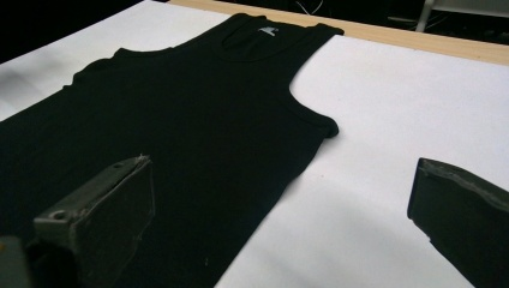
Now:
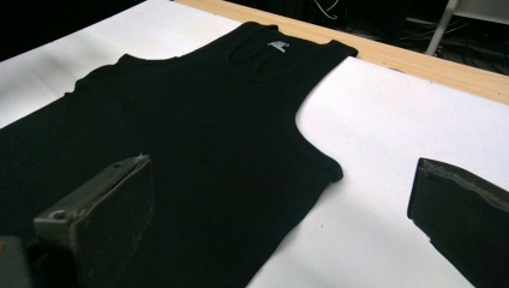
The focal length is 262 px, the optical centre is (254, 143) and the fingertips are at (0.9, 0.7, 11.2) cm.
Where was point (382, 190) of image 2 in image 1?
[377, 140]
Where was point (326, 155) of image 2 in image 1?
[321, 114]
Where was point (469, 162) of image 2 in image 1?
[456, 111]
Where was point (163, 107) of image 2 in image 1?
[161, 89]
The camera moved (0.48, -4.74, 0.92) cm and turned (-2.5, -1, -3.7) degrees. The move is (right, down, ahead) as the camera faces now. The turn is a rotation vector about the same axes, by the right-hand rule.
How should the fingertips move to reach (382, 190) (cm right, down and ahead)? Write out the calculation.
Same point in image 1: (377, 140)
Lens distortion: small
Without the rotation = (377, 140) rotated by (2.5, 1, 3.7) degrees = (383, 137)
Shift in y = 137 - 190 = -53 px
Pixels from centre = 137 - 143 = -6 px
Depth = (focal length × move down - pixels from centre × move ahead) / shift = (262 × (-4.74) - (-6) × 0.92) / (-53) = (-1241.88 - (-5.52)) / (-53) = -1236.36 / (-53) = 23.3 cm
Right of the camera = (x - centre x) × depth / focal length = (382 - 254) × 23.3 / 262 = 11.4 cm
Down from the camera = (y - centre y) × depth / focal length = (190 - 143) × 23.3 / 262 = 4.2 cm
Offset = (right, down, depth) - fingertips = (11.4, 4.2, 23.3) - (0.9, 0.7, 11.2) = (10.5, 3.5, 12.1) cm
Would closing now pinch that exact spot? no
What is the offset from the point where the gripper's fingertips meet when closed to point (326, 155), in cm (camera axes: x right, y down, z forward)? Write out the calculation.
Same point in image 1: (321, 114)
Lens distortion: small
Without the rotation = (321, 114) rotated by (2.5, 1, 3.7) degrees = (328, 107)
Shift in y = 107 - 155 = -48 px
Pixels from centre = 107 - 143 = -36 px
Depth = (focal length × move down - pixels from centre × move ahead) / shift = (262 × (-4.74) - (-36) × 0.92) / (-48) = (-1241.88 - (-33.12)) / (-48) = -1208.76 / (-48) = 25.2 cm
Right of the camera = (x - centre x) × depth / focal length = (326 - 254) × 25.2 / 262 = 6.9 cm
Down from the camera = (y - centre y) × depth / focal length = (155 - 143) × 25.2 / 262 = 1.2 cm
Offset = (right, down, depth) - fingertips = (6.9, 1.2, 25.2) - (0.9, 0.7, 11.2) = (6.0, 0.5, 14.0) cm
Would closing now pinch that exact spot? no
